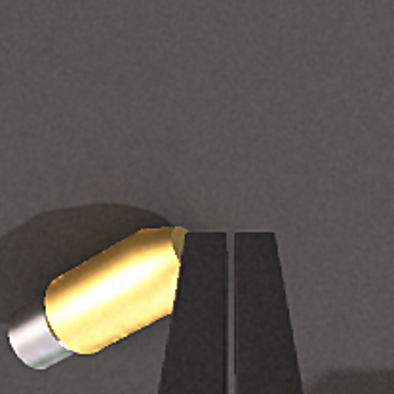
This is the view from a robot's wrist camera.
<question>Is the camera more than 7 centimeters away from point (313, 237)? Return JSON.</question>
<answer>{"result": true}</answer>
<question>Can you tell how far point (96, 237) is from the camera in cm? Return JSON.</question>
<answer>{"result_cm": 15.7}</answer>
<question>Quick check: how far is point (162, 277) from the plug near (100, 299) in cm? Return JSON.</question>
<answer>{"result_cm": 1.3}</answer>
